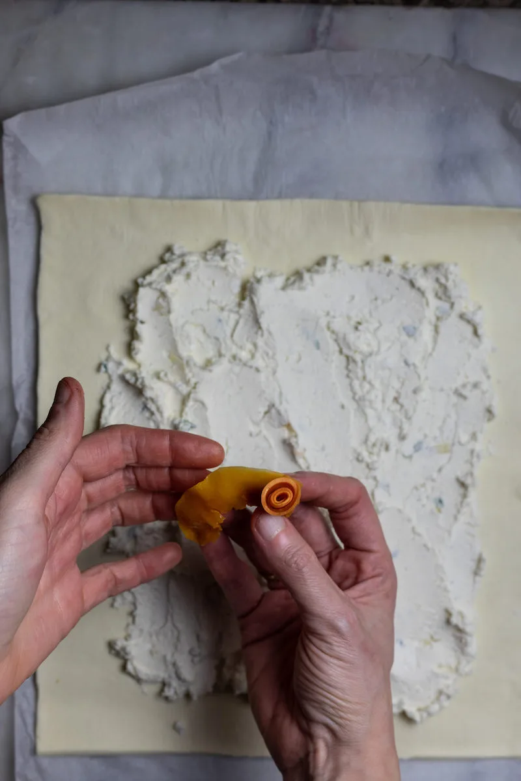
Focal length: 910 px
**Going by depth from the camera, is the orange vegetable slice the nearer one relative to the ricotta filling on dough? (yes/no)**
Yes.

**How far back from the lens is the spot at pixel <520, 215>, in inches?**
22.0 inches.

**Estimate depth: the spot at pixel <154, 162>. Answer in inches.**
22.3 inches.

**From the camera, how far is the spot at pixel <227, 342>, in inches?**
21.2 inches.

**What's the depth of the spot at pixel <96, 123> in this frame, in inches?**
22.2 inches.

